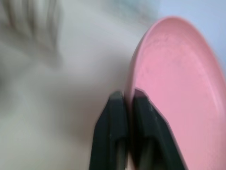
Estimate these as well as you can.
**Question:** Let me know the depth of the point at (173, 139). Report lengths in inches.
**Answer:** 2.5 in

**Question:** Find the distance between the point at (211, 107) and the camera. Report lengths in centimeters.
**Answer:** 19.7 cm

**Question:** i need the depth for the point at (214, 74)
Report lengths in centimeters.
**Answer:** 20.2 cm

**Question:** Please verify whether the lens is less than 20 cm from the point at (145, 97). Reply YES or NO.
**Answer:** YES

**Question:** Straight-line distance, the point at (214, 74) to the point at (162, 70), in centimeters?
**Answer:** 11.2 cm

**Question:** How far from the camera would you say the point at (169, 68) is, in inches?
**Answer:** 6.1 in

